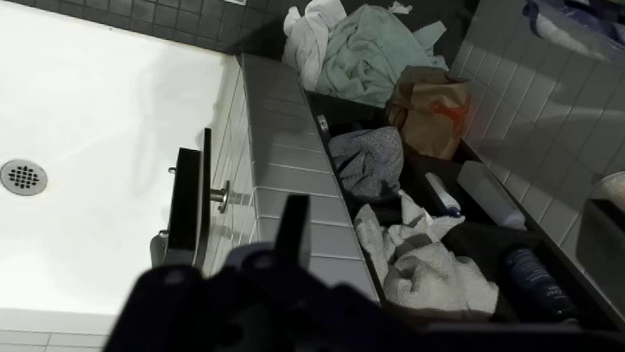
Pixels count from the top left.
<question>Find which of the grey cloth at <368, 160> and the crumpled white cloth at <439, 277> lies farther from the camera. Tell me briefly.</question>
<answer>That's the grey cloth.</answer>
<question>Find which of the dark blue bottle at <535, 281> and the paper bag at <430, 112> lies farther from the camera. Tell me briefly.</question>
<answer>That's the paper bag.</answer>
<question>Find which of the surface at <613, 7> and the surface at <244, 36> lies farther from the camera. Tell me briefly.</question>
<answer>That's the surface at <244, 36>.</answer>
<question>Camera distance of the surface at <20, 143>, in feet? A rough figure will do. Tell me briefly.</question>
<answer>I'd say 5 feet.</answer>
